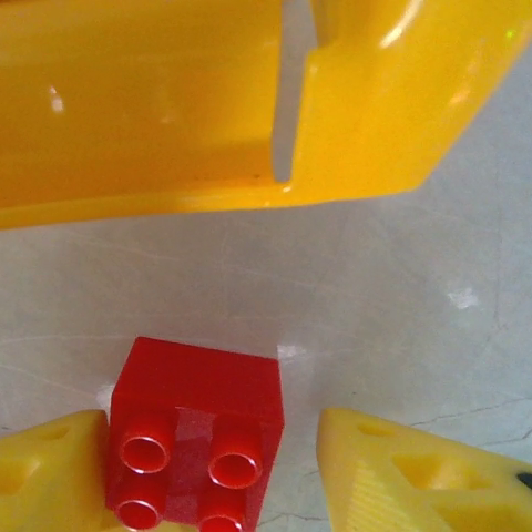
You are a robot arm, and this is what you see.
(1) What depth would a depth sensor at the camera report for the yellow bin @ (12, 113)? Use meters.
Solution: 0.078 metres
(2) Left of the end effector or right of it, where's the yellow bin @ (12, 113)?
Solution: Left
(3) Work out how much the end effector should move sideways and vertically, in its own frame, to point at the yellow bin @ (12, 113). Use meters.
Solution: 0.036 metres to the left / 0.063 metres up
